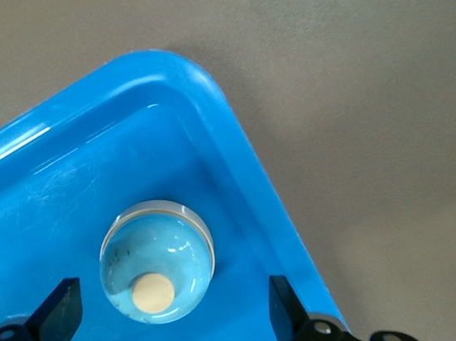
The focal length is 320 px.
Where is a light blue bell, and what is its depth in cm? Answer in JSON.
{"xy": [158, 272], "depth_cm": 15.1}
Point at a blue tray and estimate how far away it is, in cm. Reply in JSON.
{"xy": [202, 100], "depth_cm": 14.1}
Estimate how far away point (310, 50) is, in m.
0.17
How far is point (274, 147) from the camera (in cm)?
17.9
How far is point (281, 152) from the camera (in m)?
0.18
